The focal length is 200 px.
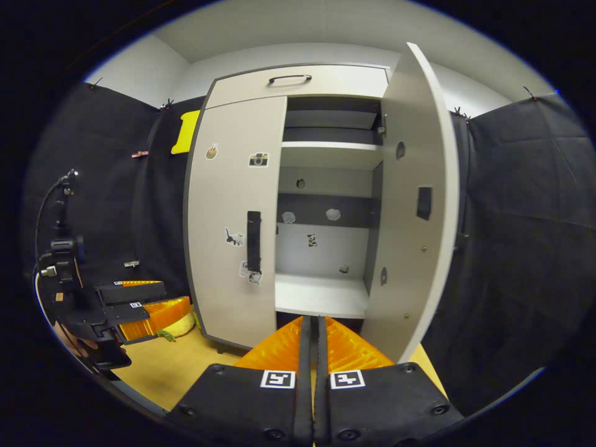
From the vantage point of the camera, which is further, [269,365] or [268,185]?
[268,185]

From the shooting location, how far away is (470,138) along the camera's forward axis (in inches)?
25.35

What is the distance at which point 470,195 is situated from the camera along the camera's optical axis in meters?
0.683

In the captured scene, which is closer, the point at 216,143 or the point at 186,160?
the point at 216,143

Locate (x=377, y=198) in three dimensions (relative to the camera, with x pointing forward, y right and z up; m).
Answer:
(0.546, 0.233, 0.085)

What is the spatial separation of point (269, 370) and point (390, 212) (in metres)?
0.332

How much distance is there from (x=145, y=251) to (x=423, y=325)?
1.400 m

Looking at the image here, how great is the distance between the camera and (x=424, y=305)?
0.486 ft

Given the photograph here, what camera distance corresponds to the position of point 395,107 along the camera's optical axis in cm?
27.2

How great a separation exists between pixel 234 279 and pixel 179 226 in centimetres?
76.4

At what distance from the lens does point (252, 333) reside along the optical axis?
481mm

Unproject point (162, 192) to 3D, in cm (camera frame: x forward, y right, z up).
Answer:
(99.3, -82.9, 21.9)

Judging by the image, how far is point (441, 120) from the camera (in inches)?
5.04

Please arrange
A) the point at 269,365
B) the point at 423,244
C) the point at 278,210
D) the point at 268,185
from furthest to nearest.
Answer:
the point at 278,210
the point at 268,185
the point at 423,244
the point at 269,365

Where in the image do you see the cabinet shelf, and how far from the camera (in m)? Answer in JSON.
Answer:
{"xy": [319, 295], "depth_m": 0.543}

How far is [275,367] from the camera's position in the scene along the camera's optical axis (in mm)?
68

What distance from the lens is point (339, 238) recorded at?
0.694 metres

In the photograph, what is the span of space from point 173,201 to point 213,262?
77.4 centimetres
